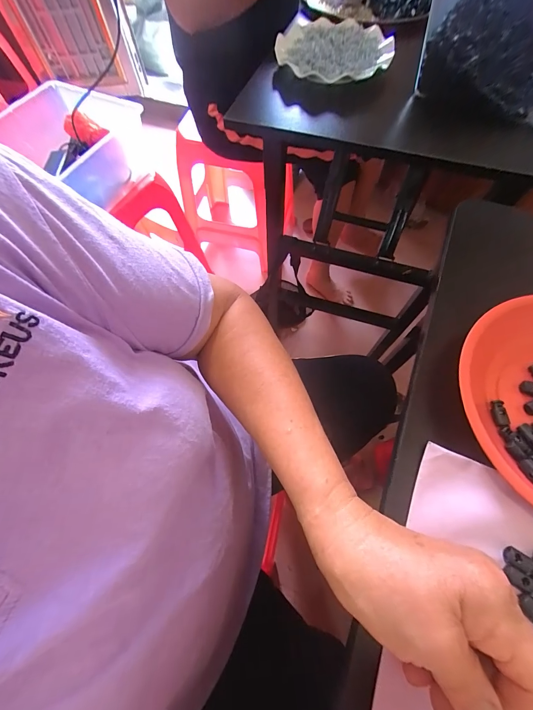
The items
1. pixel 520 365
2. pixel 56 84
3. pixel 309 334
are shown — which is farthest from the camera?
pixel 309 334

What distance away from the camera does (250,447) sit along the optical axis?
403 millimetres

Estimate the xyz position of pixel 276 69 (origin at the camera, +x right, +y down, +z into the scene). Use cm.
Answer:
(1.7, -47.3, 49.1)

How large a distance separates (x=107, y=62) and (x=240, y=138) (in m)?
1.431

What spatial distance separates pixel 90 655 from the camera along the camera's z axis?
0.152 m

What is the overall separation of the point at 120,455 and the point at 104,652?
0.101 metres

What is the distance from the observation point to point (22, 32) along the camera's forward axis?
136.4 centimetres

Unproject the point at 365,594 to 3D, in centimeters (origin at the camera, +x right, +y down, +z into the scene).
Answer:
(5.0, 12.2, 15.1)

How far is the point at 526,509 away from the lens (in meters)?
0.213

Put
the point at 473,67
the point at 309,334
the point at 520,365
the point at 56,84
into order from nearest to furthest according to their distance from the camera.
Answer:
the point at 520,365, the point at 473,67, the point at 56,84, the point at 309,334

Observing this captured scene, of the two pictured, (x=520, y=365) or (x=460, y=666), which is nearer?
(x=460, y=666)

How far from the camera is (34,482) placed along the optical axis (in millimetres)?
141

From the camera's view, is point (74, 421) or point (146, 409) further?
point (146, 409)

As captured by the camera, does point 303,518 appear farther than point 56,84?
No

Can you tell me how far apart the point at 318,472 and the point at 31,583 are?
6.21 inches

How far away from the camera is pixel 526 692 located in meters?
0.139

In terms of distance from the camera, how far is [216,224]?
3.797 feet

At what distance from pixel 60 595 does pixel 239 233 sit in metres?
1.172

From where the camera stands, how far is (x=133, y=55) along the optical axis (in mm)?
1573

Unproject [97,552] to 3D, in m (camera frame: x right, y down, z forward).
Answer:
(-0.090, 0.106, 0.158)

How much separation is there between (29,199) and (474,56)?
57.6 centimetres

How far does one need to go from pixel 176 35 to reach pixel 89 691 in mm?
870

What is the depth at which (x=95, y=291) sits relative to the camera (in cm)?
17.5
